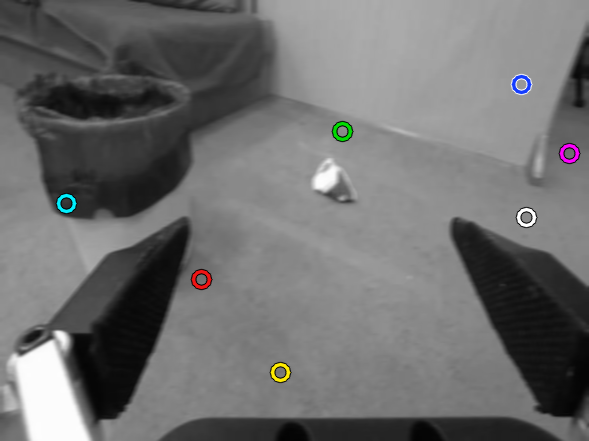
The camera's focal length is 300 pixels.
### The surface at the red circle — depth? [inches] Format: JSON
{"value_in": 23.4}

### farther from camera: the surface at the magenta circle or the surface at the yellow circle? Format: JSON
{"value": "surface at the magenta circle"}

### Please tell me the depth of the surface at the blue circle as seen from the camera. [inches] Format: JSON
{"value_in": 45.3}

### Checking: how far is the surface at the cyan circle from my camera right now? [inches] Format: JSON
{"value_in": 18.6}

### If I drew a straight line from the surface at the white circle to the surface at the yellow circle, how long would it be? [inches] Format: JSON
{"value_in": 33.9}

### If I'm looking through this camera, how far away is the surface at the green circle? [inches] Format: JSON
{"value_in": 51.9}

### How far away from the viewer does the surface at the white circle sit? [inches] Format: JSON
{"value_in": 35.4}

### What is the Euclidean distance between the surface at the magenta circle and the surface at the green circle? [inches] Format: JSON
{"value_in": 42.4}

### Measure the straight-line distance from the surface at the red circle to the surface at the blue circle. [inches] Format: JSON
{"value_in": 50.7}

